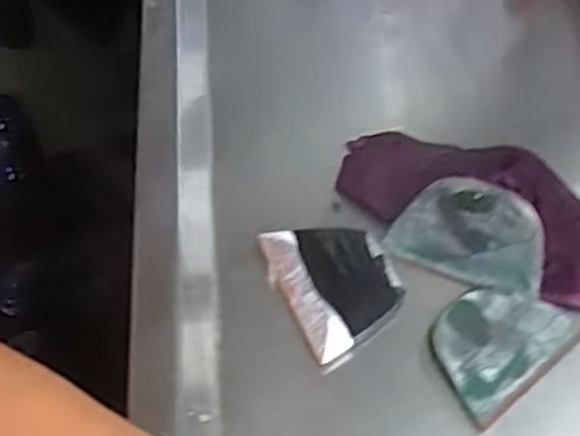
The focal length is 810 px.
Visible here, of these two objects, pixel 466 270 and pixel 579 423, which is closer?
pixel 579 423

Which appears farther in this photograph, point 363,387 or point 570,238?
point 570,238

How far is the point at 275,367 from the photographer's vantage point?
415 mm

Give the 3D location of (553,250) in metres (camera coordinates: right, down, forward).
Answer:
(0.145, 0.018, 0.441)

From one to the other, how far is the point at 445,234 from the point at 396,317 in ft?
0.18

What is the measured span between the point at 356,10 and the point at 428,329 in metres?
0.29

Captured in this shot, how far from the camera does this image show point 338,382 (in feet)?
1.33

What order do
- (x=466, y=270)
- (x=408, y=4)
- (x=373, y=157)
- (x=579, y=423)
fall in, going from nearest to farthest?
(x=579, y=423) → (x=466, y=270) → (x=373, y=157) → (x=408, y=4)

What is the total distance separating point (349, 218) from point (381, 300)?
0.203 ft

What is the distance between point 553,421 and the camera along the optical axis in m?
0.39

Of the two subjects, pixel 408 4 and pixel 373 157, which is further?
pixel 408 4

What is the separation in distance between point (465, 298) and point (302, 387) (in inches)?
3.85

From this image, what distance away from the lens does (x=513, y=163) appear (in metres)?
0.47

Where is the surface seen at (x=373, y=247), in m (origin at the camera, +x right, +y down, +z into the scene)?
(0.047, 0.017, 0.453)

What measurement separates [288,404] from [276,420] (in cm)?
1.1

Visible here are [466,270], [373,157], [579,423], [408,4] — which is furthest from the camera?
[408,4]

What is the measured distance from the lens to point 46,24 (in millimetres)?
1316

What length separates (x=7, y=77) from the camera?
140.6 centimetres

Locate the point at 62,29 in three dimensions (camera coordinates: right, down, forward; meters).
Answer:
(-0.353, -0.291, 1.317)

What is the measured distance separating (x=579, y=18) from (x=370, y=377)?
0.34 metres

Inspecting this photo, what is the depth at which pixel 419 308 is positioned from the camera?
1.402 feet

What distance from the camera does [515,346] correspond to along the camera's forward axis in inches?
15.99

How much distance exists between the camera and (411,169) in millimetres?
477
